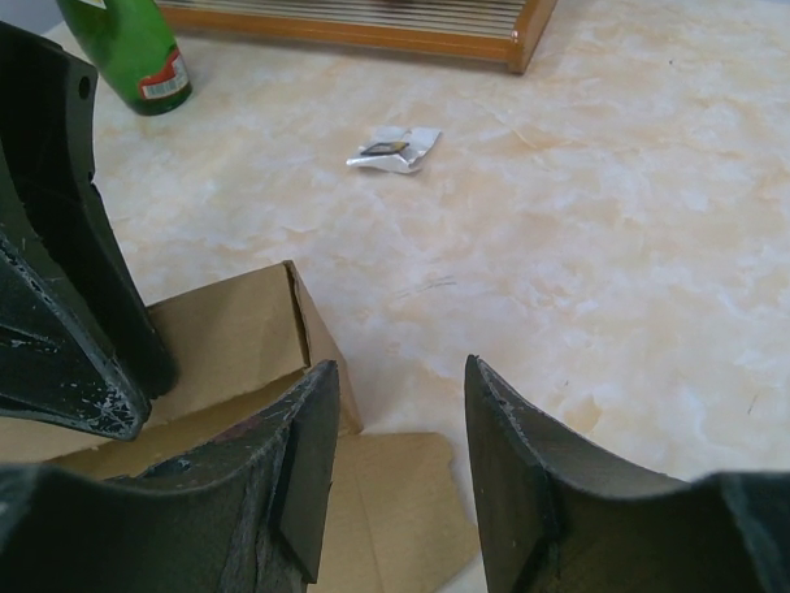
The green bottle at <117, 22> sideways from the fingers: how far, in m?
left 0.222 m

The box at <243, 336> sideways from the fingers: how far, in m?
left 0.063 m

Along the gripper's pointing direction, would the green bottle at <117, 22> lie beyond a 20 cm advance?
yes

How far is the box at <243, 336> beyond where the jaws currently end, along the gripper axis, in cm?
3.6 cm

